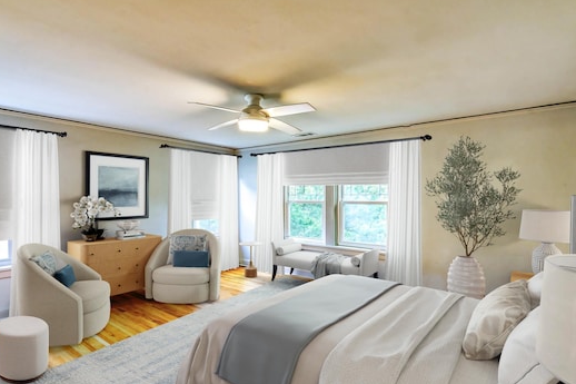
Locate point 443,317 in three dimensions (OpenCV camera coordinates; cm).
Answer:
(102, 83, 215)

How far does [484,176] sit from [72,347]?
4556 mm

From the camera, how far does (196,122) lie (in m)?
4.20

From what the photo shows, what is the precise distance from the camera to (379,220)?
198 inches

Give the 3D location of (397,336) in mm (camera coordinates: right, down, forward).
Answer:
(613, 816, 1814)

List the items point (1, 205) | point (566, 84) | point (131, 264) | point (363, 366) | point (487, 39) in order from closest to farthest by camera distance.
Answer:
point (363, 366) < point (487, 39) < point (566, 84) < point (1, 205) < point (131, 264)

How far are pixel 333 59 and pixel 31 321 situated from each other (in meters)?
3.19

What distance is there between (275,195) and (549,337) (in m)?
5.09

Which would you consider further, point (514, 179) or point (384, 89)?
point (514, 179)

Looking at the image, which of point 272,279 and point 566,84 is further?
point 272,279

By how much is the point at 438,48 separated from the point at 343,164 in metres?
3.02

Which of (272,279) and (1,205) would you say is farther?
(272,279)

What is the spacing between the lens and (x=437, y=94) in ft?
10.2

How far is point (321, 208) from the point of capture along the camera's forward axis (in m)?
5.64

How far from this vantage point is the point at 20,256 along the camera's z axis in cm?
304

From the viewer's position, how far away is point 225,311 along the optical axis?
13.2 ft

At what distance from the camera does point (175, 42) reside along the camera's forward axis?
201 centimetres

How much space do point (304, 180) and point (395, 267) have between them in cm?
202

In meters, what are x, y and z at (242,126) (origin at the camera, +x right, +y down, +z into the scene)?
(-0.42, -0.60, 2.92)

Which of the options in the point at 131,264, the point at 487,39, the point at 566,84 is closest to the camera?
the point at 487,39

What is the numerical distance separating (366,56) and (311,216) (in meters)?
3.79

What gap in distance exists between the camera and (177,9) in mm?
1653

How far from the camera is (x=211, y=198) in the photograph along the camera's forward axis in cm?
601
